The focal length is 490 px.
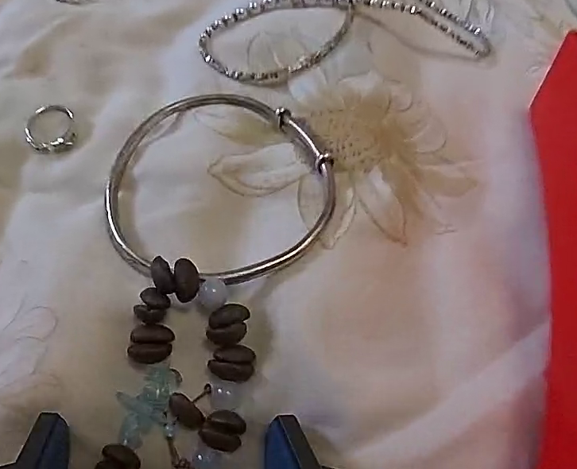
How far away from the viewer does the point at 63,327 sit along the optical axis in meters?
0.120

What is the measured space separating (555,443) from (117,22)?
214 millimetres

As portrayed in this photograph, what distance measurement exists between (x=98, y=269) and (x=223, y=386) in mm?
49

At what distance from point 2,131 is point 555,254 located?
0.618 ft

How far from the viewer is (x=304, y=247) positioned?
13.5 cm

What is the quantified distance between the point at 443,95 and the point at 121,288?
0.424 feet

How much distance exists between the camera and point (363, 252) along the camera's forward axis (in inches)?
5.38

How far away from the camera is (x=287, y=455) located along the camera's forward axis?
95 millimetres

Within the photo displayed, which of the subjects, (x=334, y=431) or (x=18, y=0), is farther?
(x=18, y=0)

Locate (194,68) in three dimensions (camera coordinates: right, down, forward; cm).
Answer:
(-3.2, -6.1, 17.1)

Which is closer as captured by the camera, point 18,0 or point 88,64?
point 88,64

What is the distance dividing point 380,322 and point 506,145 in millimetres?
84

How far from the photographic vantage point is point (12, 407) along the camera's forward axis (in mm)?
106

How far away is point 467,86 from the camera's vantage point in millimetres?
173

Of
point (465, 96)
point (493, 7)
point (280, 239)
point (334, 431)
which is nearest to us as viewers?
point (334, 431)

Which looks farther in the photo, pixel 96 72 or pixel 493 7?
pixel 493 7

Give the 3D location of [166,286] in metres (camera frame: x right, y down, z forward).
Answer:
(-0.031, 0.013, 0.123)

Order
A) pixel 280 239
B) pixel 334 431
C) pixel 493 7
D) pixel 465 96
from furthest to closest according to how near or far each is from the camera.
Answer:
pixel 493 7, pixel 465 96, pixel 280 239, pixel 334 431

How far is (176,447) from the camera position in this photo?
110 millimetres

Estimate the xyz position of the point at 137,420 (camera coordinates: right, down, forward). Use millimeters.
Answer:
(-37, 46, 112)

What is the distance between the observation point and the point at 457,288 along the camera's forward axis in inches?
5.28

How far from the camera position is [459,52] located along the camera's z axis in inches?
7.15

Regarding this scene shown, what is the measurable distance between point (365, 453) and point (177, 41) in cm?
15.9
